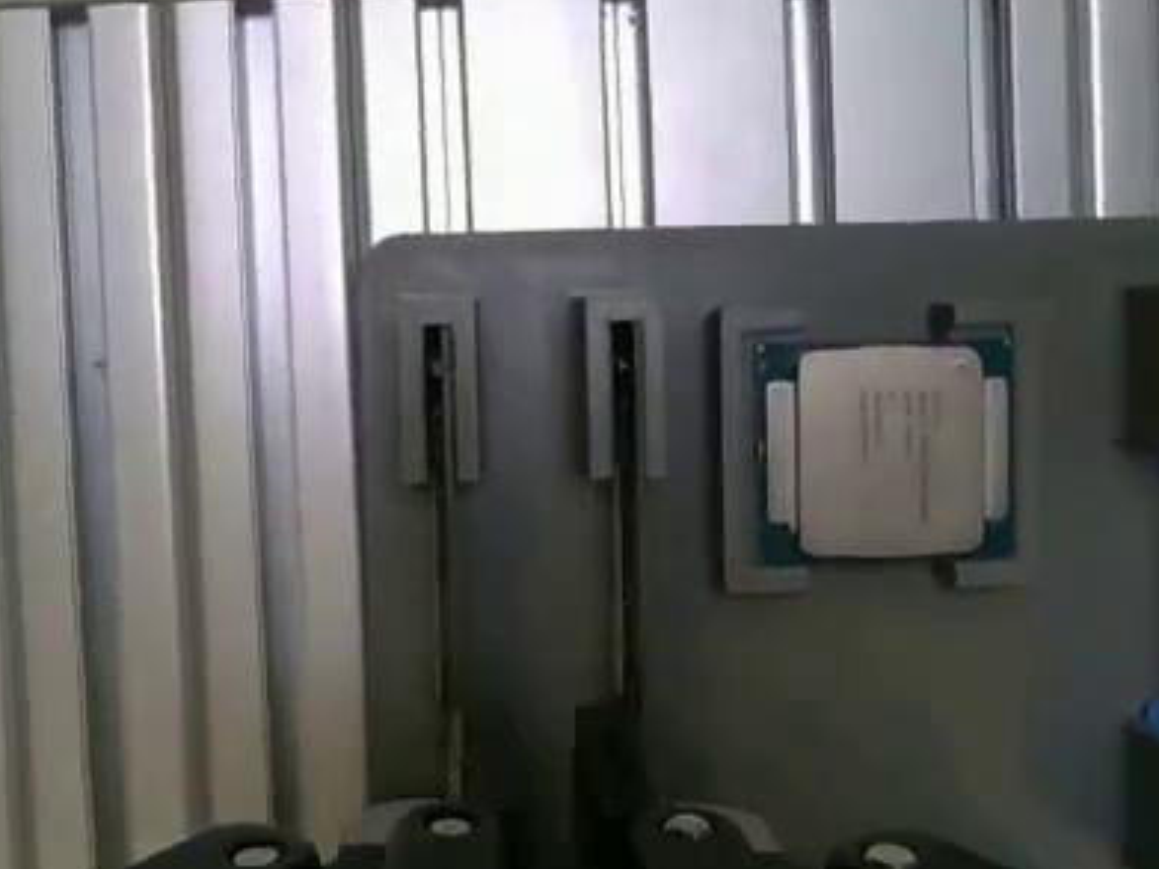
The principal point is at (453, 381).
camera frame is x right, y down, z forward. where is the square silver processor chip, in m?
[0.087, 0.008, 0.232]

